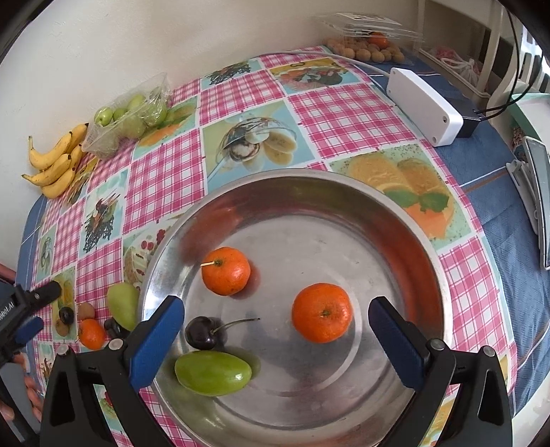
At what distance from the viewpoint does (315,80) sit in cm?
26.5

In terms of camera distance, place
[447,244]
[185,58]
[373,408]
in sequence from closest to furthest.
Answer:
[373,408]
[447,244]
[185,58]

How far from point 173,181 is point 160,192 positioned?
0.067ft

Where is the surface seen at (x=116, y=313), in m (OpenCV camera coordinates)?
(-0.143, 0.078, 0.145)

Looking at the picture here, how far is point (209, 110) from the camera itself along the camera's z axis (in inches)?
10.86

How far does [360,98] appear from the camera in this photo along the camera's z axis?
0.779 ft

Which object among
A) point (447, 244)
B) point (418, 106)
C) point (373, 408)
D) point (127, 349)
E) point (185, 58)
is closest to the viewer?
point (127, 349)

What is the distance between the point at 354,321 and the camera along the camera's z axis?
0.464ft

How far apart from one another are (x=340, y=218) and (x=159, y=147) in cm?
26.4

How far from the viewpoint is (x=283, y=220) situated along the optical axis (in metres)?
0.18

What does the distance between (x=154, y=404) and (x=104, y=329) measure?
106 millimetres

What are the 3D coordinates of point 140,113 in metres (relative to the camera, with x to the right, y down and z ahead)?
(-0.206, -0.172, 0.257)

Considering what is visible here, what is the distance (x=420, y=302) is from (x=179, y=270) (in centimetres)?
19.2

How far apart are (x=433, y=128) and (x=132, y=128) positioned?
1.380 feet

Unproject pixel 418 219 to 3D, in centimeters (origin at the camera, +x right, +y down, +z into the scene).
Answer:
(12.7, -0.6, 16.2)

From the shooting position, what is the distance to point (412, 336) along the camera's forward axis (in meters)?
0.07

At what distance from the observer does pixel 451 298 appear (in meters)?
0.13

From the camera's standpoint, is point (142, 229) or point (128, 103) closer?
point (142, 229)

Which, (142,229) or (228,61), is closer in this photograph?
(142,229)

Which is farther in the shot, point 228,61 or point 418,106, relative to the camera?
point 228,61

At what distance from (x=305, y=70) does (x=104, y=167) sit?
38.2 cm

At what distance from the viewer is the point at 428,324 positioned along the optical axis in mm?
110

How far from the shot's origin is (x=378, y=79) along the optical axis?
253 millimetres
